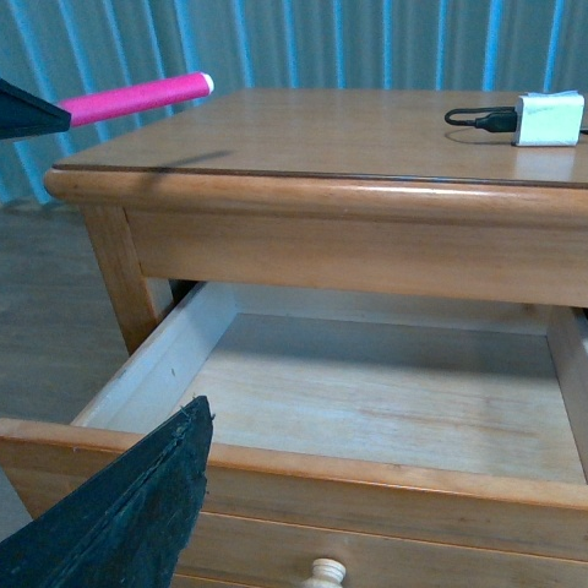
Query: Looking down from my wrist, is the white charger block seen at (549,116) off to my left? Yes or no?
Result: No
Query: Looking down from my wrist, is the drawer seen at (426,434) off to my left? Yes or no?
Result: No
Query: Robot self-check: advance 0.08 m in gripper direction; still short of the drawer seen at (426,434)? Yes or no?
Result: Yes
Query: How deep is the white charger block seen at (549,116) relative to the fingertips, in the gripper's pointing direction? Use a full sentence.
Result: The remaining forward travel before the fingers are even with the white charger block seen at (549,116) is 29.8 cm.
